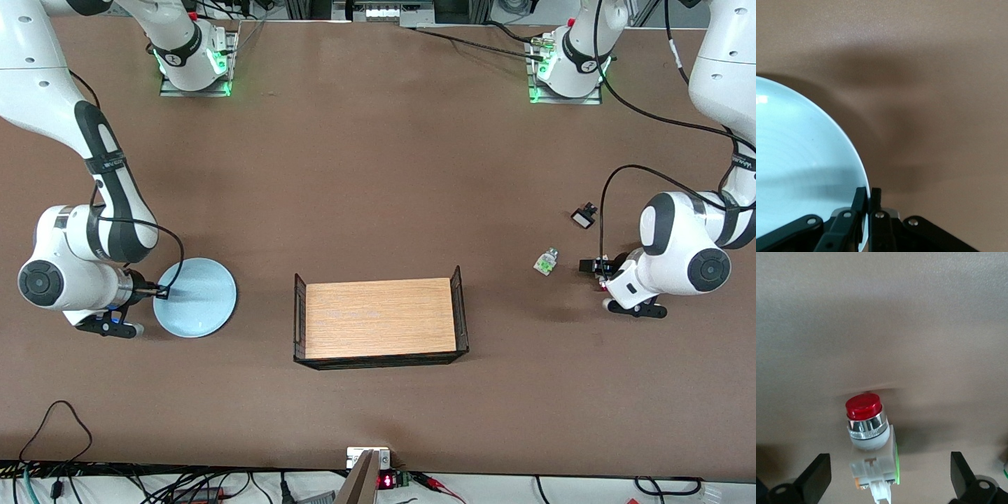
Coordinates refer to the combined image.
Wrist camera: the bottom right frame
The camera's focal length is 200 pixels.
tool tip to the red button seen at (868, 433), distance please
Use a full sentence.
Distance from the claw tips to the red button seen at (868, 433) is estimated at 4.5cm.

